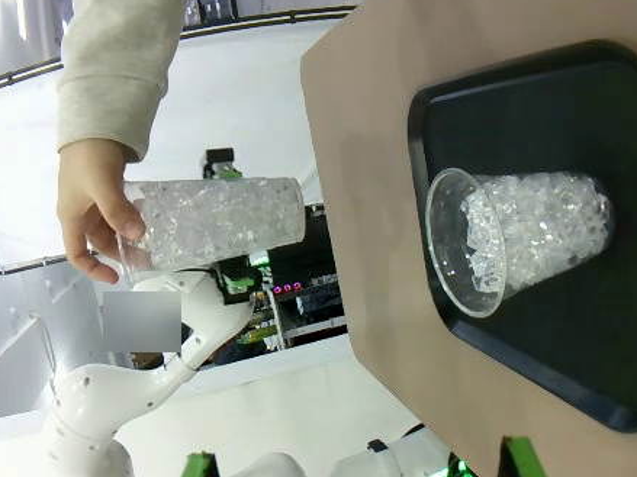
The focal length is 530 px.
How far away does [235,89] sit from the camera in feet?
7.542

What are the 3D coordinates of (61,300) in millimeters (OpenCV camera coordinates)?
(-2353, 525, 4335)

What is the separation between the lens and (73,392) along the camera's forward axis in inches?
26.58

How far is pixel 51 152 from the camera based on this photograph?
2.254 meters

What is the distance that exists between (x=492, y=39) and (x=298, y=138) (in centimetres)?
205.5

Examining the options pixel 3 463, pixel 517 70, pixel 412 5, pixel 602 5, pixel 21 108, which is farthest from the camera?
pixel 21 108

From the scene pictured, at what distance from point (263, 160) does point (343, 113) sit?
1654 millimetres

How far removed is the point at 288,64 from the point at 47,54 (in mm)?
4056

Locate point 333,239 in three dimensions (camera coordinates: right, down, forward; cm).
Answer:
(2.7, 0.2, 97.5)

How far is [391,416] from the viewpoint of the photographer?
1.923m

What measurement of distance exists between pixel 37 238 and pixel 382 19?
90.10 inches

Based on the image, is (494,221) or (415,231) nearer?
(494,221)

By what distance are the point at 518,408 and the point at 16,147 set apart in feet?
8.201

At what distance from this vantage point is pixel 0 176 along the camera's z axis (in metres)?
2.228

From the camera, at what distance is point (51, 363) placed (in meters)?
3.424

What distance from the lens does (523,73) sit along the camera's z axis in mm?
359

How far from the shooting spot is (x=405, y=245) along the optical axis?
656 mm

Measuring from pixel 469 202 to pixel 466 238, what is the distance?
26 mm

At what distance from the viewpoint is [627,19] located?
0.842 ft

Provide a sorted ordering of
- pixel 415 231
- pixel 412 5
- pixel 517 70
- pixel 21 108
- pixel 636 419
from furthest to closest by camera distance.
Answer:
pixel 21 108
pixel 415 231
pixel 412 5
pixel 517 70
pixel 636 419

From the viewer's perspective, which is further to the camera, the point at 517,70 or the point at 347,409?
the point at 347,409

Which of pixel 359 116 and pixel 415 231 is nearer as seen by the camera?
pixel 415 231

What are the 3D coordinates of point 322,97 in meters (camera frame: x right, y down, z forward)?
(0.007, -0.238, 0.855)
